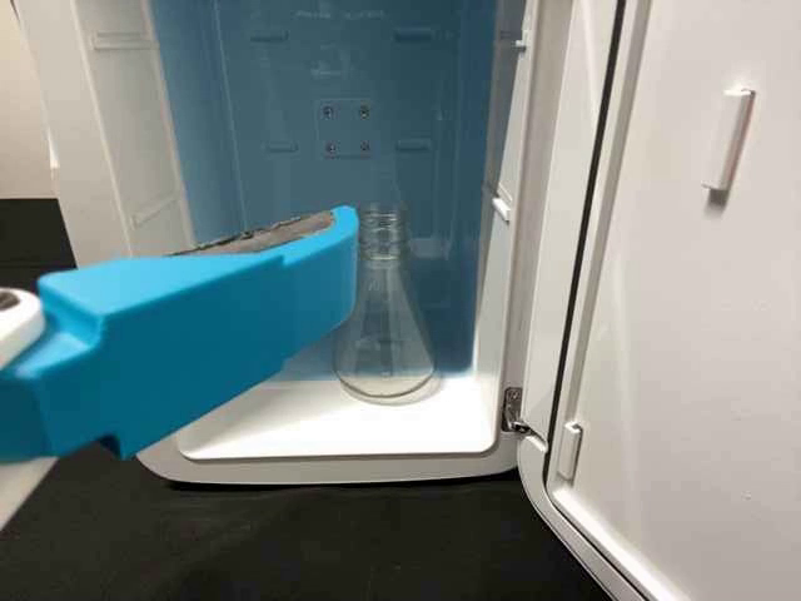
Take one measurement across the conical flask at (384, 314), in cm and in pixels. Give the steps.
Physical span ≈ 15.1 cm
Edges: (384, 208), (384, 403)
Span in the image = 403 - 208 = 195 px
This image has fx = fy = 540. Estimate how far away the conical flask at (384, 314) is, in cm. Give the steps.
Distance = focal length * physical span / span in the image = 540 * 15.1 / 195 = 41.8 cm
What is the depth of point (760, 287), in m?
0.21
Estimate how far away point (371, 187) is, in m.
0.40
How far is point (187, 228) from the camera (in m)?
0.36
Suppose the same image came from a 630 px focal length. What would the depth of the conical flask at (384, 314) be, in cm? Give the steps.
Distance = focal length * physical span / span in the image = 630 * 15.1 / 195 = 48.8 cm
